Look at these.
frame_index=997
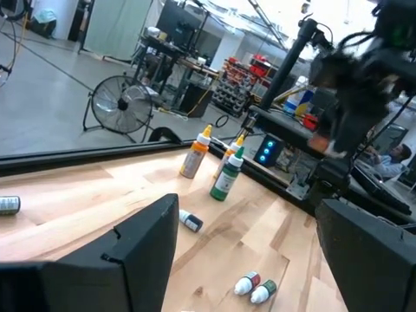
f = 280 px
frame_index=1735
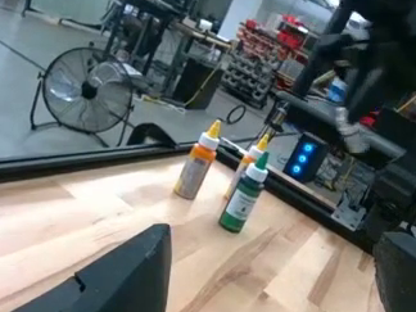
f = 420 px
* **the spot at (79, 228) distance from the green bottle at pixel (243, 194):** 22 cm.
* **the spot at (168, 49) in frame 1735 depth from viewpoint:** 401 cm.
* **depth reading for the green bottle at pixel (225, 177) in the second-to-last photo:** 57 cm.
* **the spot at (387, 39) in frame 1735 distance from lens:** 38 cm.
